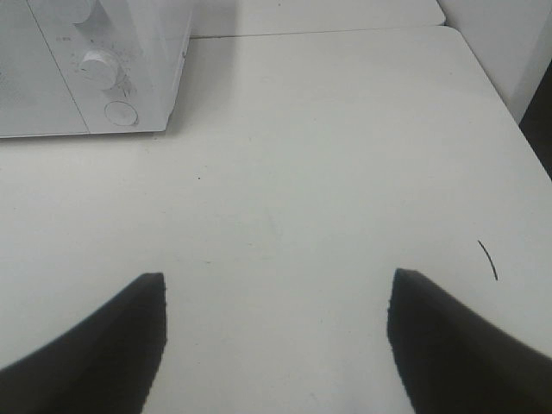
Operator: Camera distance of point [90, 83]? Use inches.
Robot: 17.5 in
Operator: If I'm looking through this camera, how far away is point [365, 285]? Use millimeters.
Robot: 392 mm
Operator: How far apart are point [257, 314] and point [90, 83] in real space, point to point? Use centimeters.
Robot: 28.6 cm
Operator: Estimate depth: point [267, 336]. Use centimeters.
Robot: 36.5 cm
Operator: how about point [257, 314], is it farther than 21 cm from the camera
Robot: Yes
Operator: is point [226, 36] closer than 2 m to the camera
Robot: Yes
